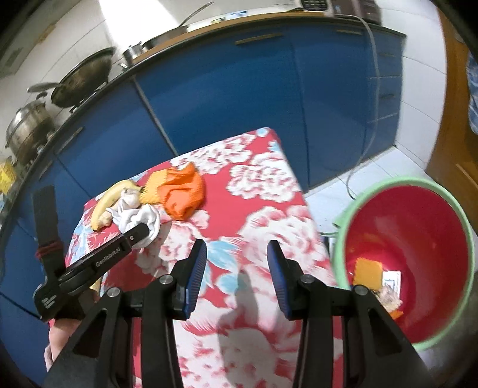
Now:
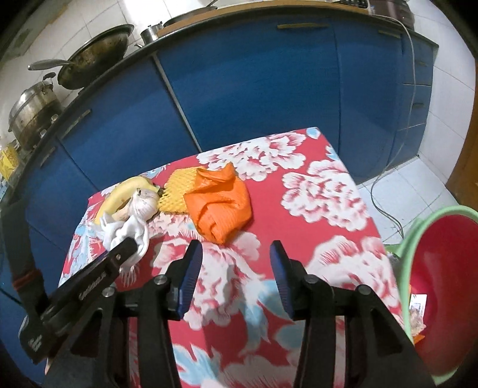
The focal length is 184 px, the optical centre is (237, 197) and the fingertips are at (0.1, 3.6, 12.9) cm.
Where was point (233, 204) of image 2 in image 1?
[190, 191]
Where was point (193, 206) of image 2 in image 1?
[162, 194]
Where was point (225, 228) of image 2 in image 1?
[183, 206]
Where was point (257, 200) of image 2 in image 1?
[210, 187]
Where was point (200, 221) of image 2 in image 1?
[166, 204]
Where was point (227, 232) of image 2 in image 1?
[183, 209]
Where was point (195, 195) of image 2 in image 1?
[164, 186]
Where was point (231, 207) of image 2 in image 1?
[188, 193]
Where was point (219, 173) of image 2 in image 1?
[182, 170]
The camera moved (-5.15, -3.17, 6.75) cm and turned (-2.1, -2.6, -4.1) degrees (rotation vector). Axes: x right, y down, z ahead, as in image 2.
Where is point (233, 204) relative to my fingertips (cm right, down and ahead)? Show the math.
In image 1: (190, 191)
Lens distortion: small
Corrected for the turn = (190, 191) rotated by (2.1, 2.6, 4.1) degrees = (199, 181)
Shift in x = 199 − 233 = -34 px
Pixels from centre = 199 − 237 = -38 px
Depth = (focal length × move right − pixels from centre × move ahead) ÷ shift = (184 × (-5.15) − (-38) × 6.75) ÷ (-34) = (-947.6 − (-256.5)) ÷ (-34) = -691.1 ÷ (-34) = 20.3 cm
Right of the camera = (x − centre x) × depth ÷ focal length = (233 − 237) × 20.3 ÷ 184 = -0.4 cm
Down from the camera = (y − centre y) × depth ÷ focal length = (204 − 197) × 20.3 ÷ 184 = 0.8 cm
Offset = (right, down, depth) − fingertips = (-0.4, 0.8, 20.3) − (0.1, 3.6, 12.9) = (-0.5, -2.8, 7.4) cm
Is that point where the fingertips would close? no
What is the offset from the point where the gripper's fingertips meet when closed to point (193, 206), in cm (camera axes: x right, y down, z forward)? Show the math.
In image 1: (162, 194)
Lens distortion: small
Corrected for the turn = (162, 194) rotated by (2.1, 2.6, 4.1) degrees = (172, 182)
Shift in y = 182 − 206 = -24 px
Pixels from centre = 182 − 197 = -15 px
Depth = (focal length × move down − pixels from centre × move ahead) ÷ shift = (184 × (-3.17) − (-15) × 6.75) ÷ (-24) = (-583.28 − (-101.25)) ÷ (-24) = -482.03 ÷ (-24) = 20.1 cm
Right of the camera = (x − centre x) × depth ÷ focal length = (193 − 237) × 20.1 ÷ 184 = -4.8 cm
Down from the camera = (y − centre y) × depth ÷ focal length = (206 − 197) × 20.1 ÷ 184 = 1.0 cm
Offset = (right, down, depth) − fingertips = (-4.8, 1.0, 20.1) − (0.1, 3.6, 12.9) = (-4.9, -2.6, 7.2) cm
Is that point where the fingertips would close? no
